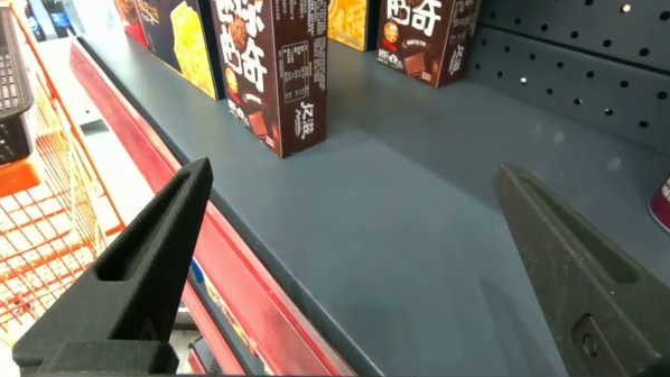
Q1. If you measured straight from point x=424, y=224 to point x=235, y=63 with a ruler, what would you get?
A1. 19.5 centimeters.

Q2. What is the distance between the camera and point x=424, y=224?
A2. 25.3 centimeters.

Q3. Which is the more distant of point x=654, y=180 and point x=271, y=5?
A3. Point x=654, y=180.

Q4. Distance of point x=576, y=277 from the lens?
A4. 8.3 centimeters.

Q5. the depth at point x=541, y=236?
A5. 9.7 centimeters.

Q6. In this picture, how far from the camera is point x=235, y=63?
A6. 29.4 centimeters.

Q7. At what distance from the camera does point x=389, y=176 appear?
A7. 28.9 centimeters.

